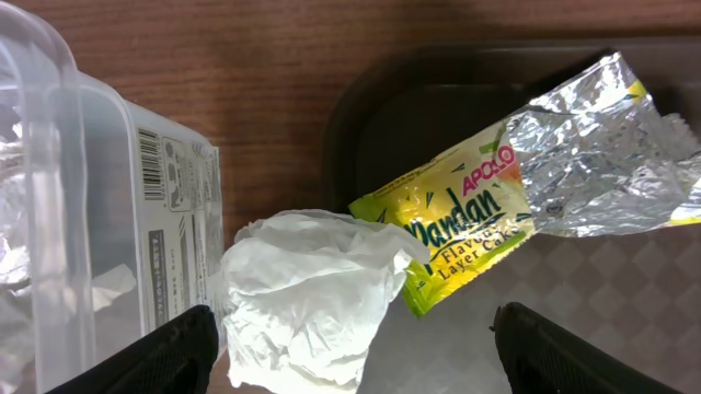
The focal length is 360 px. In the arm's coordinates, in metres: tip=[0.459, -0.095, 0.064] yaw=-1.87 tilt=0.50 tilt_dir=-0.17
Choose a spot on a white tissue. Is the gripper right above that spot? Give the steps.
White tissue: at (314, 263)
Spot straight below the gripper: (353, 304)
Error right in the picture ≈ -0.013 m
Error up in the picture ≈ 0.013 m
Picture right, in the arm's axes = (cos(yaw), sin(yaw)) = (cos(-1.87), sin(-1.87)) = (-0.295, -0.956)
Picture up, in the arm's axes = (-sin(yaw), cos(yaw)) = (0.956, -0.295)
Move = error right × picture right + error up × picture up = -0.013 × (-0.295, -0.956) + 0.013 × (0.956, -0.295) = (0.016, 0.009) m
Target = tip + move = (0.459, -0.095) + (0.016, 0.009) = (0.475, -0.086) m
Length of the move = √(0.016² + 0.009²) = 0.018 m
Lined up (within 0.02 m)? 0.018 < 0.02, so yes
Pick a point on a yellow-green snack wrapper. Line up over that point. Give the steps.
Yellow-green snack wrapper: at (456, 201)
Spot straight below the gripper: (353, 304)
Error right in the picture ≈ 0.039 m
Error up in the picture ≈ 0.034 m
Picture right, in the arm's axes = (cos(yaw), sin(yaw)) = (cos(-1.87), sin(-1.87)) = (-0.295, -0.956)
Picture up, in the arm's axes = (-sin(yaw), cos(yaw)) = (0.956, -0.295)
Move = error right × picture right + error up × picture up = 0.039 × (-0.295, -0.956) + 0.034 × (0.956, -0.295) = (0.021, -0.047) m
Target = tip + move = (0.459, -0.095) + (0.021, -0.047) = (0.480, -0.142) m
Length of the move = √(0.021² + (-0.047)²) = 0.051 m
Lined up to begin with (within 0.02 m)? 0.051 ≥ 0.02, so no
